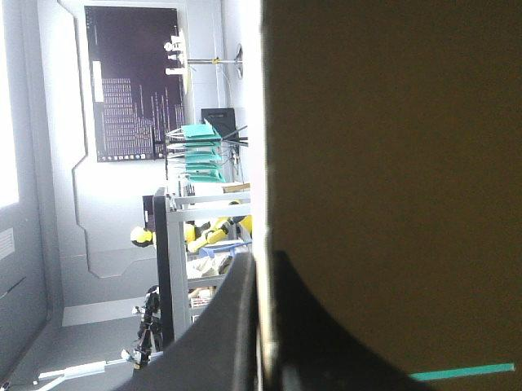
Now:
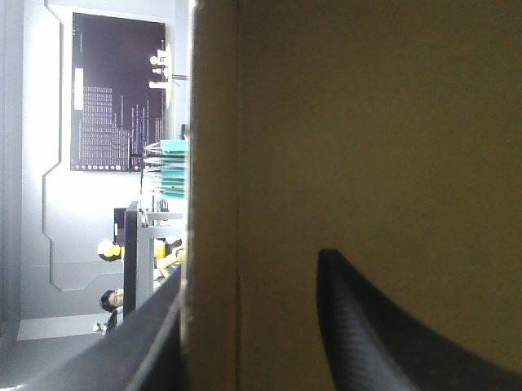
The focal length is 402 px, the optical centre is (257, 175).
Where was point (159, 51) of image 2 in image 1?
[173, 37]
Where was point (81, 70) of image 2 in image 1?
[98, 63]
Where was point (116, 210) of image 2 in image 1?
[144, 198]
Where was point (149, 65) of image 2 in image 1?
[164, 52]
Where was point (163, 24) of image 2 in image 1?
[174, 10]
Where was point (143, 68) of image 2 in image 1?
[159, 55]
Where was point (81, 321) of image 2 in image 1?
[121, 305]
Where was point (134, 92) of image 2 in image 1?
[152, 80]
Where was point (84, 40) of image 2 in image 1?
[99, 32]
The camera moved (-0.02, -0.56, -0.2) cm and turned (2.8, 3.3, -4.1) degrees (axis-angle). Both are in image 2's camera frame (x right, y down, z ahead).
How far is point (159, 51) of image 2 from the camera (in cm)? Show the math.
In image 1: (173, 37)
Lens distortion: small
Corrected for the turn = (173, 37) rotated by (-2.8, -3.3, 4.1) degrees = (159, 51)
Parallax in x = 159 - 159 = 0 px, too small to triangulate
Depth ≈ 450.8 cm
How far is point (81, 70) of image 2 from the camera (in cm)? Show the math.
In image 1: (98, 63)
Lens distortion: small
Corrected for the turn = (98, 63) rotated by (-2.8, -3.3, 4.1) degrees = (81, 69)
Parallax in y = 69 - 70 = -1 px, too small to triangulate
Depth ≈ 441.1 cm
